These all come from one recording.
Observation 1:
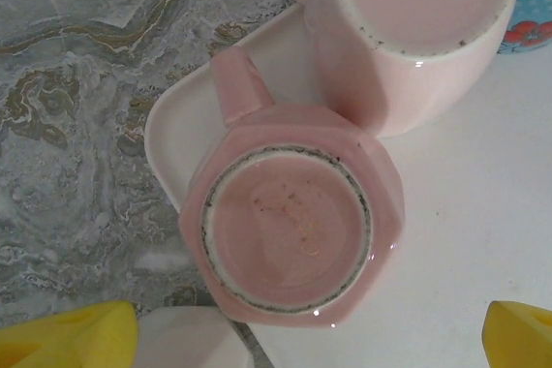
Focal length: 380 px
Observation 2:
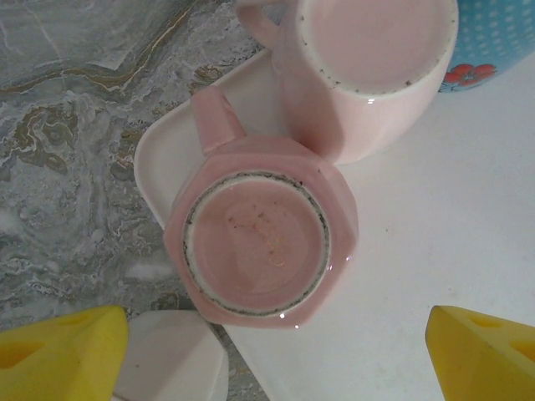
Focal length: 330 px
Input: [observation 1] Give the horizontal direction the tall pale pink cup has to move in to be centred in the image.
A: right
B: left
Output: B: left
